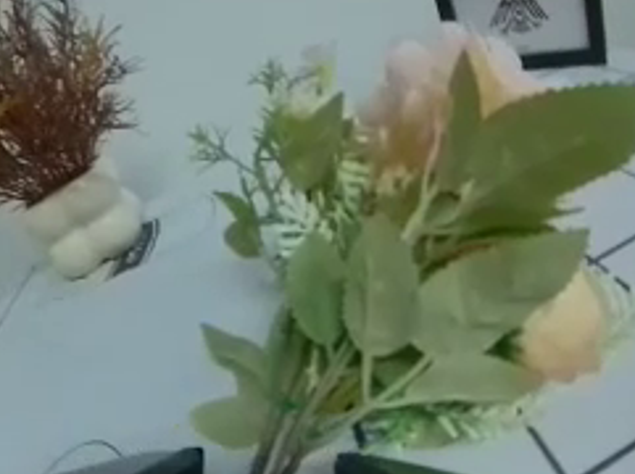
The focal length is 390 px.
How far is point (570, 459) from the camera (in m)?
0.09
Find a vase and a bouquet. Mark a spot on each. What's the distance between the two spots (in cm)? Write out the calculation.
Vase: pixel (85, 225), depth ≈ 32.4 cm
Bouquet: pixel (441, 296), depth ≈ 10.2 cm
Difference in the image plane ≈ 21.0 cm
Depth difference = 32.4 - 10.2 = 22.2 cm
Distance = √(difference in the image plane² + depth difference²) = √(21.0² + 22.2²) = 30.6 cm
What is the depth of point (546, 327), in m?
0.10
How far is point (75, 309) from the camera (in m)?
0.30
